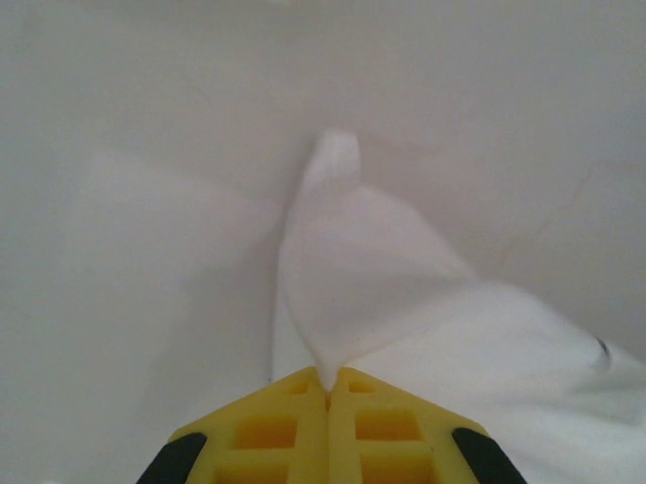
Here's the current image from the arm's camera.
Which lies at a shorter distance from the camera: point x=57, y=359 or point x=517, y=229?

point x=57, y=359

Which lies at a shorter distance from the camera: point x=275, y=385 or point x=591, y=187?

point x=275, y=385

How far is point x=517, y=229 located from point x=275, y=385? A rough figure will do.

~12 in

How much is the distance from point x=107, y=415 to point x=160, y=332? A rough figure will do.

~2 in

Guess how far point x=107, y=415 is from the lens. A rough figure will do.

~9 in

